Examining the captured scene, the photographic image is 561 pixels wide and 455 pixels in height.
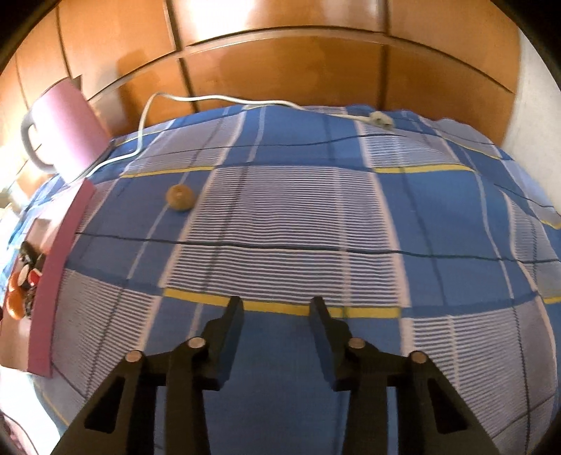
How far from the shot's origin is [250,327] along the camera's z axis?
0.405ft

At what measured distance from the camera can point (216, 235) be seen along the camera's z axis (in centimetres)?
17.3

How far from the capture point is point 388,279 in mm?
132

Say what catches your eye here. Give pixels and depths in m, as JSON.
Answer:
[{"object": "small yellow-brown fruit", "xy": [180, 198], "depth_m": 0.183}, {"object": "plug", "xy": [380, 120], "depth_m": 0.245}]

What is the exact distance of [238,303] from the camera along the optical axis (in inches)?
4.19

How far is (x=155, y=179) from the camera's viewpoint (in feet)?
0.781

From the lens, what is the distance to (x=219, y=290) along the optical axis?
0.462 ft

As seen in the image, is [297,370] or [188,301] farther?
[188,301]

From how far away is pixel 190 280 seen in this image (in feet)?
0.485

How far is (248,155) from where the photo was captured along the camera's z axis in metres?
0.240

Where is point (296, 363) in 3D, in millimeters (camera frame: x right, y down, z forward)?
(12, 67, 108)

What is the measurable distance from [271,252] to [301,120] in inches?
7.88

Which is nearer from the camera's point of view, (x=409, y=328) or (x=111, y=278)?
(x=409, y=328)

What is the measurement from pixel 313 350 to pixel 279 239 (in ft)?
0.274

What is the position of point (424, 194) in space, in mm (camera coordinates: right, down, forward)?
(152, -52, 178)

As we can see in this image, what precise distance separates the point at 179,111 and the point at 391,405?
0.566 meters

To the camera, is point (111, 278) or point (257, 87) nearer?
point (111, 278)

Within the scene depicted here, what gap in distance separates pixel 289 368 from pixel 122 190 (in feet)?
0.961
